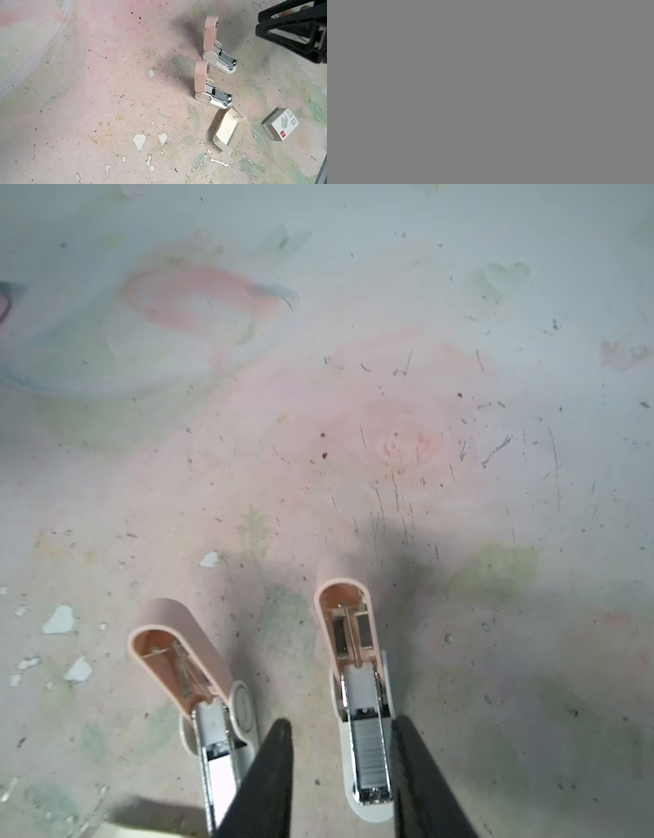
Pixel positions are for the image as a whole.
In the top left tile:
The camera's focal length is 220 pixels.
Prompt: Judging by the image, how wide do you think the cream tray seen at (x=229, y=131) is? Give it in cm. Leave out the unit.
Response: 3.9

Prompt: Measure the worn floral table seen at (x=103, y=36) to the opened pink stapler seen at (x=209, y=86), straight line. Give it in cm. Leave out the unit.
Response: 17.9

